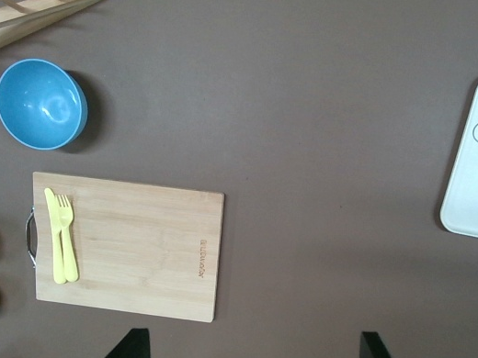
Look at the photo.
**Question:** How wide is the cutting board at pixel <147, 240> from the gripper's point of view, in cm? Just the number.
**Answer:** 32.5

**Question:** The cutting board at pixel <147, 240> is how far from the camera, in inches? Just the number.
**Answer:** 24.4

